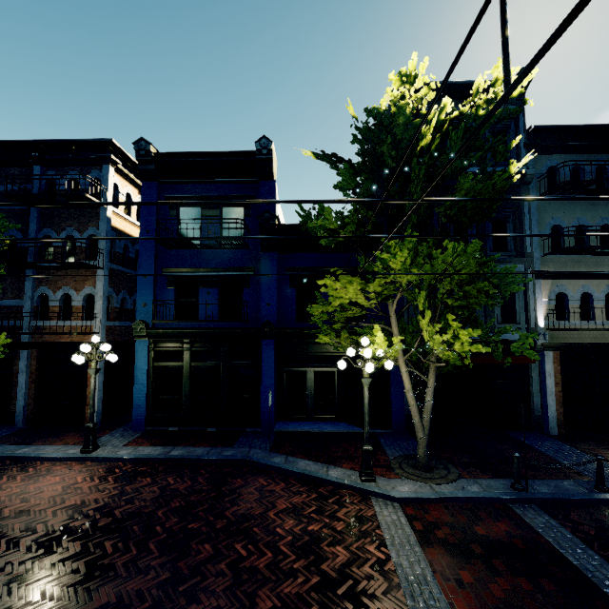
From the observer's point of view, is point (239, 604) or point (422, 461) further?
point (422, 461)

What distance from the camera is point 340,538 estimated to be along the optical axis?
19.5 ft

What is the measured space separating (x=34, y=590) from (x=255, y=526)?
3.56 m

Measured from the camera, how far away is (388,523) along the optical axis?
6.37 m

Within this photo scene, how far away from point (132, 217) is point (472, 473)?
17.1 metres

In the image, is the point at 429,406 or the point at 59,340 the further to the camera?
the point at 59,340

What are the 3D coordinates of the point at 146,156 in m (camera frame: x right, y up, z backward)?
(-6.34, 5.92, -12.18)

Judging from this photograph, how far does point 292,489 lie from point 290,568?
2.55m

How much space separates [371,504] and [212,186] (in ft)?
40.8

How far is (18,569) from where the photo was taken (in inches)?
204

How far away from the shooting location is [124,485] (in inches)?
312

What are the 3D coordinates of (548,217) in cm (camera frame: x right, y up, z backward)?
(1007, 359, -1256)

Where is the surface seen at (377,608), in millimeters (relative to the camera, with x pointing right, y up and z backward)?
(1066, -4450, -4457)

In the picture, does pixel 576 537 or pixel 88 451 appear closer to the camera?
pixel 576 537

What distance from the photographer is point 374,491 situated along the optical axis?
7.39 meters

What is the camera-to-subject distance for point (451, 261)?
7.70 metres

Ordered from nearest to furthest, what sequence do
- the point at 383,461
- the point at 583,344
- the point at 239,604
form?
the point at 239,604 < the point at 383,461 < the point at 583,344

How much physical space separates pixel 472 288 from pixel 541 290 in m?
6.92

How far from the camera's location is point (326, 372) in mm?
12969

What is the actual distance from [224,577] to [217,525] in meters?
1.39

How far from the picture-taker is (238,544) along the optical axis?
18.9 ft

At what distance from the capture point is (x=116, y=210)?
1355 cm

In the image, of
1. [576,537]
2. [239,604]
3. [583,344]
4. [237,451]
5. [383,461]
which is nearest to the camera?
[239,604]
